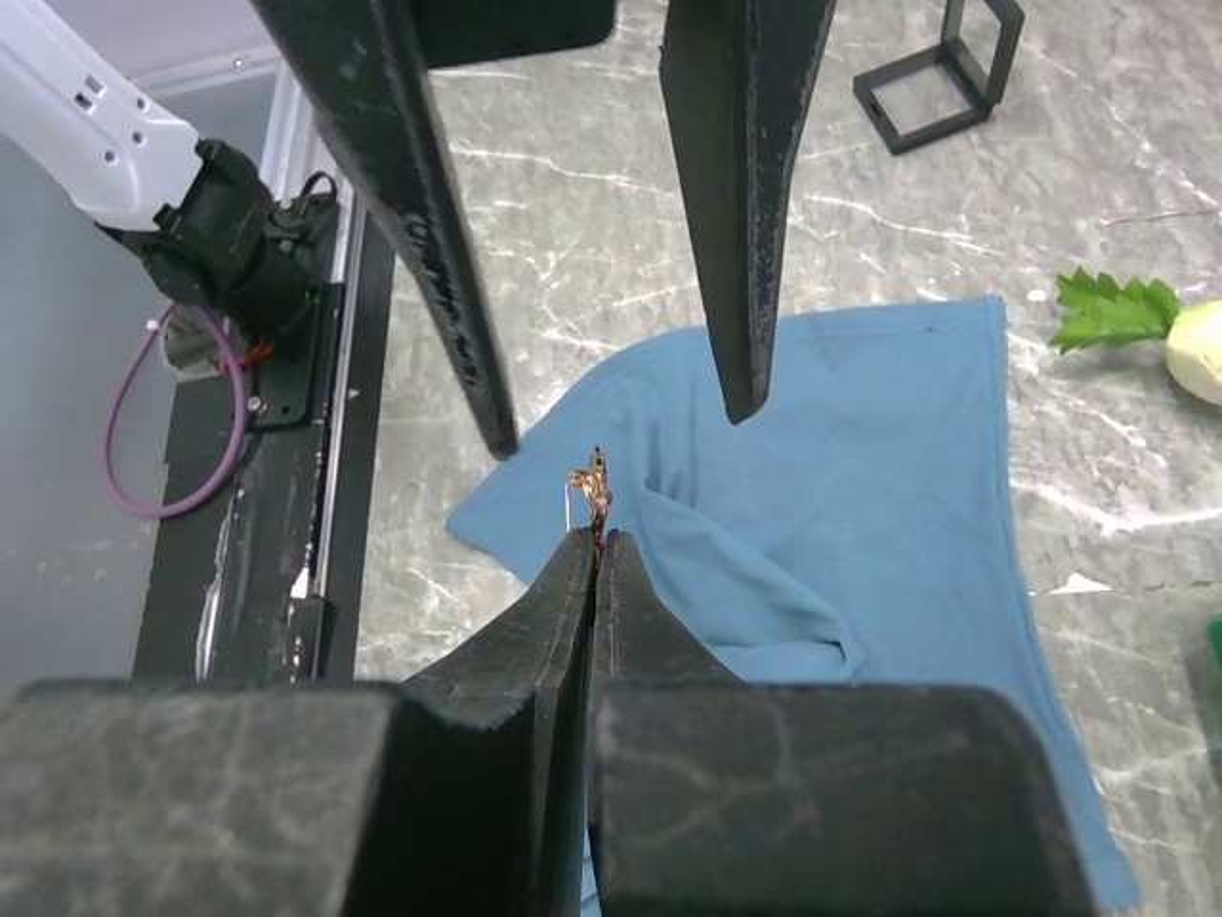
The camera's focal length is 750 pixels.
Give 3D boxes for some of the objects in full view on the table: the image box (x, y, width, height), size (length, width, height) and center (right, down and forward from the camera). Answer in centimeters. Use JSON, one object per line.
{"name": "green object", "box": [1052, 267, 128, 86], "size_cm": [5.6, 5.4, 4.4], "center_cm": [27.7, -7.4, 41.3]}

